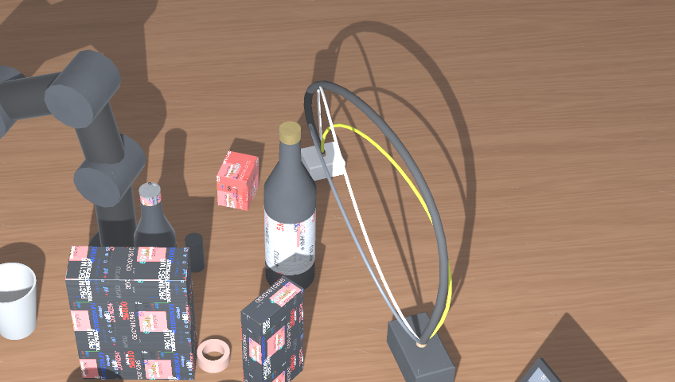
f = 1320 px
From where the picture was taken, the bottle at <290, 213> is about 6.2 ft away.
From where the picture was taken, the box at <133, 312> is about 5.8 ft away.
From where the picture was taken, the surface at <402, 36> is about 8.1 ft away.
